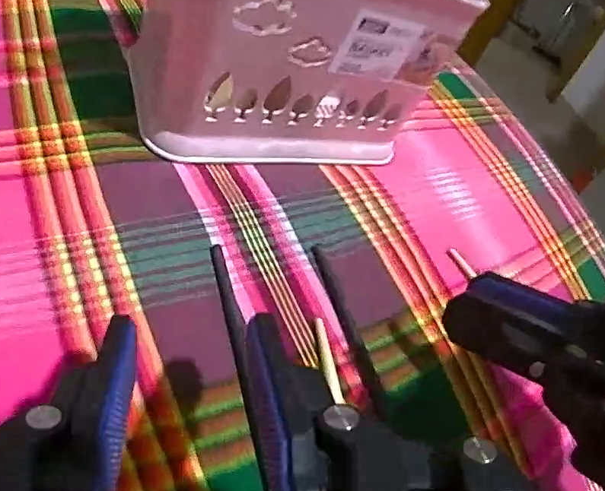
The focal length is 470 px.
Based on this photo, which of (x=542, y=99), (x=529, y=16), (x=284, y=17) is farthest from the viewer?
(x=529, y=16)

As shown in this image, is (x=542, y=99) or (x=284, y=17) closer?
(x=284, y=17)

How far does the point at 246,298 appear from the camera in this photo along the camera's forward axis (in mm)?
179

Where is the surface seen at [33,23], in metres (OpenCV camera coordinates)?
(-0.153, -0.132, 0.220)

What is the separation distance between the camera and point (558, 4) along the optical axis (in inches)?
122.28

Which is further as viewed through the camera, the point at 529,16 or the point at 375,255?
the point at 529,16

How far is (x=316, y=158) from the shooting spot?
23.8 centimetres

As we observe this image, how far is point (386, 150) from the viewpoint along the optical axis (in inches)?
10.31

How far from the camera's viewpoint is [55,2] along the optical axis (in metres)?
0.239

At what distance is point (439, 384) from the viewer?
194 millimetres

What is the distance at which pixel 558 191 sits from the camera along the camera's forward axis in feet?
1.137

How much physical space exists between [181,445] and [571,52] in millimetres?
4377

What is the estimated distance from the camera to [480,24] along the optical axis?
5.820 feet

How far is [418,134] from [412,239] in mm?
93

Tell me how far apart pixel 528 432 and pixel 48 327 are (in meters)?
0.219

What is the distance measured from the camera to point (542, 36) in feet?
10.887

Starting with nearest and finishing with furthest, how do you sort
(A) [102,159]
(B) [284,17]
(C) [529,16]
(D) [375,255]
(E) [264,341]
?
(E) [264,341], (B) [284,17], (A) [102,159], (D) [375,255], (C) [529,16]

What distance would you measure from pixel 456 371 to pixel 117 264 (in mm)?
154

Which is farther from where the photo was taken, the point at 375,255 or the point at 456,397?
the point at 375,255

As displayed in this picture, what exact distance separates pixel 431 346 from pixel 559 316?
0.073m

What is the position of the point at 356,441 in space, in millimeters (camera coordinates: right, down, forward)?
(11, 34, 77)

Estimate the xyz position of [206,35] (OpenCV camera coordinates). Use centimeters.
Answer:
(-3.3, -7.8, 15.8)

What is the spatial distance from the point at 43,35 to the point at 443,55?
218mm
